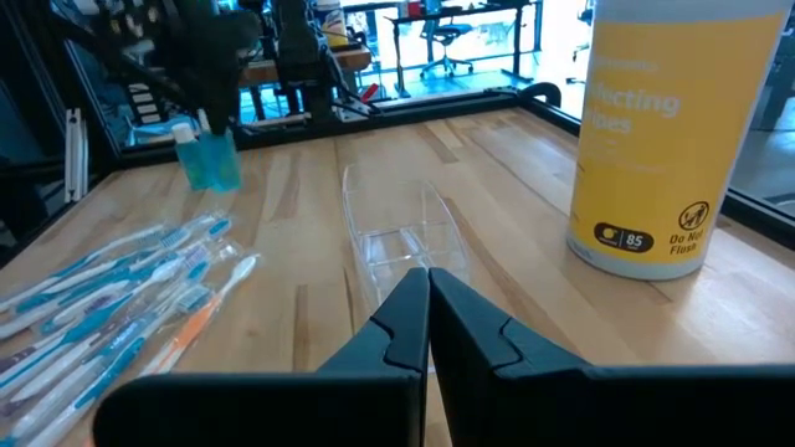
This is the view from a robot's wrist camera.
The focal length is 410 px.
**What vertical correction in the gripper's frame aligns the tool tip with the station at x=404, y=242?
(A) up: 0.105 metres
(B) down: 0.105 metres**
B

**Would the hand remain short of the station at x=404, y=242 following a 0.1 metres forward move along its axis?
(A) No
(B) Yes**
B

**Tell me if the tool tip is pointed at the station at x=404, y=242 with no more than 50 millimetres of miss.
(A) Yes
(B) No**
B

